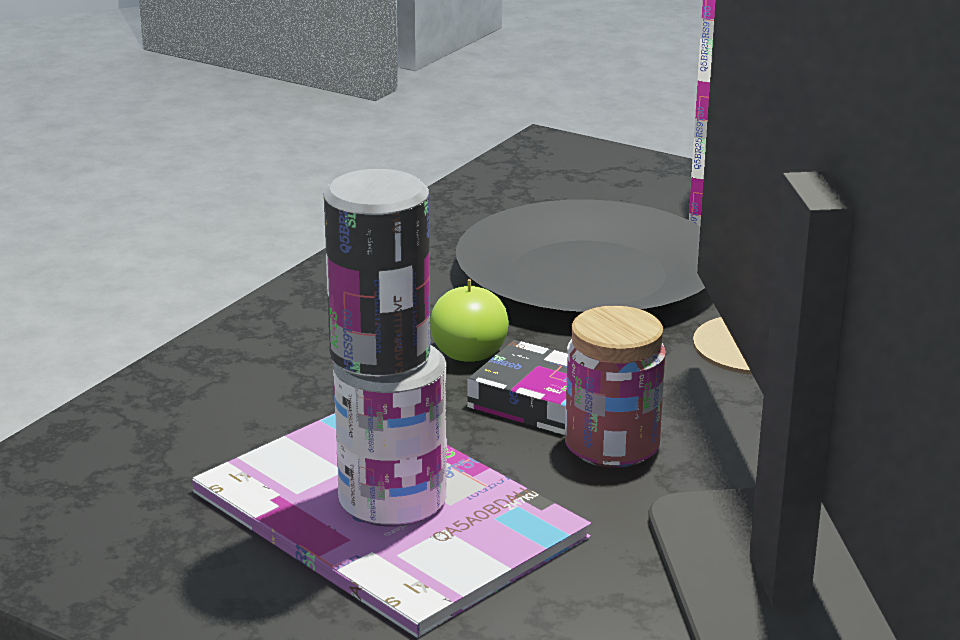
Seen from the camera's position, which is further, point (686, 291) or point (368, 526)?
point (686, 291)

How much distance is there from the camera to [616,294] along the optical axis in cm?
151.0

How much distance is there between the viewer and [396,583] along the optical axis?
1.119 m

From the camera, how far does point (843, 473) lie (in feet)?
3.380

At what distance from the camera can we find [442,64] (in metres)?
4.206

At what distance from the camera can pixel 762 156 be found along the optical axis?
1.166 m

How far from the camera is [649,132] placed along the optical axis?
3.807 m

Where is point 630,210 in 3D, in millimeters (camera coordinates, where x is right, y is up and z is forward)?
(140, 102, 1630)

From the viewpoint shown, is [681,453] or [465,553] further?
[681,453]

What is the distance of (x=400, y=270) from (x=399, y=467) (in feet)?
0.456

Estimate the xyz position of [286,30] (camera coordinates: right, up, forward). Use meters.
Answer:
(-0.444, 0.664, 4.027)

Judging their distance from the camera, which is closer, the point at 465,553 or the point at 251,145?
the point at 465,553

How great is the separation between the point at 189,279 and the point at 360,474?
203.9 cm

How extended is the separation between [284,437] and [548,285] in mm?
338

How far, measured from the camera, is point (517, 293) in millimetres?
1497

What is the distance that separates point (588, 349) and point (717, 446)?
0.456 ft

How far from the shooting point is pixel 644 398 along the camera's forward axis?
1240 millimetres
